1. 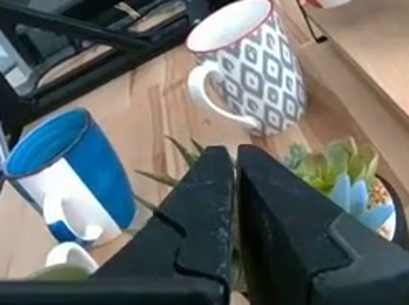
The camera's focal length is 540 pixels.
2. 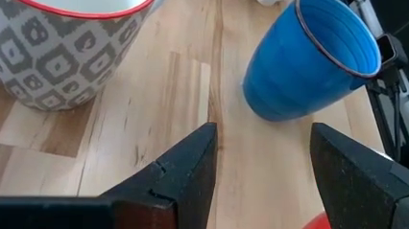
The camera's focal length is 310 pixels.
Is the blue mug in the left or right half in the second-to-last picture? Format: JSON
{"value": "left"}
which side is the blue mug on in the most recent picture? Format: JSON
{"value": "right"}
